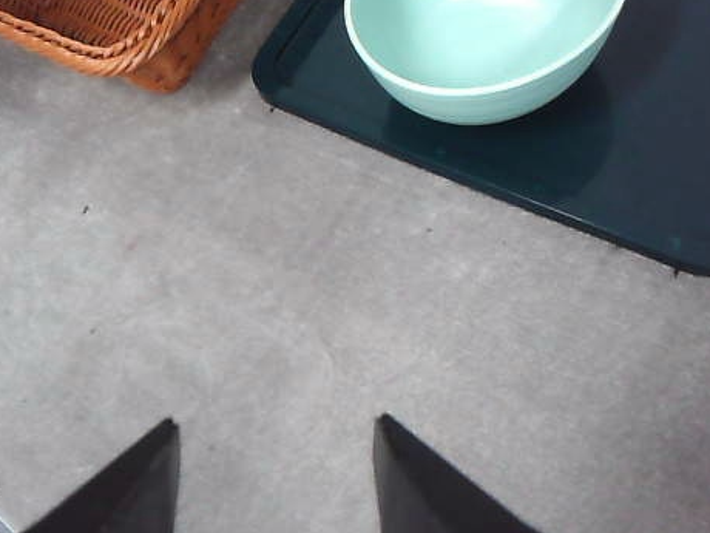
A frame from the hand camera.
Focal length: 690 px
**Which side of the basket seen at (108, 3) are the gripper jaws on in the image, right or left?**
Right.

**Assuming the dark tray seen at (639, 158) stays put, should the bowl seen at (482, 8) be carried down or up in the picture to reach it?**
Down.

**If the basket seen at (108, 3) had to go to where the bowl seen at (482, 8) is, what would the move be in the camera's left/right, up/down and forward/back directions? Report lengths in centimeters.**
Right by 21.4 centimetres / down by 3.9 centimetres / back by 9.4 centimetres.

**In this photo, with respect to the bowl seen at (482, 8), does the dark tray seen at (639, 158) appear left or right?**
Right.

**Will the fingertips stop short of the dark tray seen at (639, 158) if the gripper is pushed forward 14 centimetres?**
Yes.

